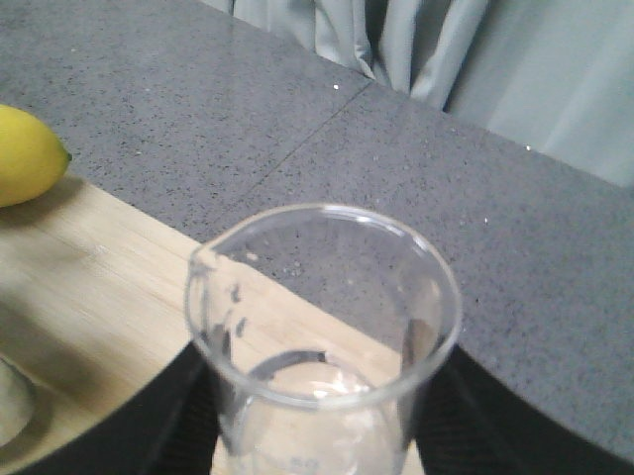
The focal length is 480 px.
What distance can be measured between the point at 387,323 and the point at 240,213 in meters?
0.25

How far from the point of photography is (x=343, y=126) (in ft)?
1.57

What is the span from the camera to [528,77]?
0.50 metres

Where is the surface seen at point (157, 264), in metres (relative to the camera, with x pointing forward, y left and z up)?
(0.299, 0.101, -0.023)

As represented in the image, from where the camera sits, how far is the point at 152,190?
368 millimetres

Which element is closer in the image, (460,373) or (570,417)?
(460,373)

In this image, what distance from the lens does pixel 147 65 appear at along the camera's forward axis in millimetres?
487

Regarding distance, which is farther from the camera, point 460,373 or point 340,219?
point 340,219

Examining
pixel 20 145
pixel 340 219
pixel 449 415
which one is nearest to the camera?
pixel 449 415

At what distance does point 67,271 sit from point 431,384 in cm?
25.3

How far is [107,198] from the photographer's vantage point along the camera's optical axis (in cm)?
32.9

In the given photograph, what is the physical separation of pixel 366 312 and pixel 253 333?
35 millimetres

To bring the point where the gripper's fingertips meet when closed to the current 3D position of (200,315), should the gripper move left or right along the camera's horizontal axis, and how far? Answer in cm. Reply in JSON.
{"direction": "left", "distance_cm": 2.4}

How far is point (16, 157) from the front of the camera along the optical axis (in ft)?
0.91

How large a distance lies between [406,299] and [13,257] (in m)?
0.26

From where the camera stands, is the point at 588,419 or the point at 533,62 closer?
the point at 588,419

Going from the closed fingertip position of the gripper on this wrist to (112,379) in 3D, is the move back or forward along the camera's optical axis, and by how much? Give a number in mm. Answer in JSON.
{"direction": "forward", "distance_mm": 127}

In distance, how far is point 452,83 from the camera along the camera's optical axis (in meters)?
0.51

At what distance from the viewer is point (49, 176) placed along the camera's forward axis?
300 mm

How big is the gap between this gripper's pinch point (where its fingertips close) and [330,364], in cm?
2.4

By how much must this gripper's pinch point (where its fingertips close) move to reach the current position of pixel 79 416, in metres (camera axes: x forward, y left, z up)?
(0.112, 0.114, -0.057)

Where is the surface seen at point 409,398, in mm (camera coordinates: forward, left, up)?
(96, -17, -34)

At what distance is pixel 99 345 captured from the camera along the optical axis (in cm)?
25.6

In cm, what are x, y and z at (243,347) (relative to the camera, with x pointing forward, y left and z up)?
(14.0, 2.2, -3.5)

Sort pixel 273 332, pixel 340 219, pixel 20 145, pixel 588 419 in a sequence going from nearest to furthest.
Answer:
pixel 340 219 → pixel 273 332 → pixel 20 145 → pixel 588 419

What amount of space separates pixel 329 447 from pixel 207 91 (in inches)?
17.08

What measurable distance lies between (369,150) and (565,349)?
9.15 inches
